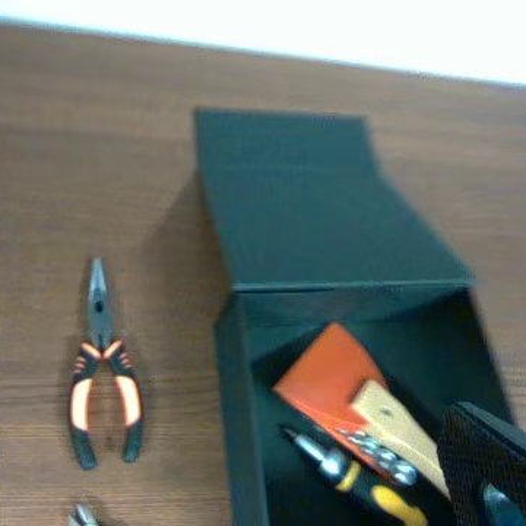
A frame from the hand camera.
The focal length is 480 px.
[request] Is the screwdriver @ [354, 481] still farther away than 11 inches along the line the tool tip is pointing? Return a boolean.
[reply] False
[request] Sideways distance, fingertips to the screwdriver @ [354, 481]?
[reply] It's 10.0 centimetres right.
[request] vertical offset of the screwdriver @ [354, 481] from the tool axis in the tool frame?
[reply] Move the gripper 22.8 centimetres down.
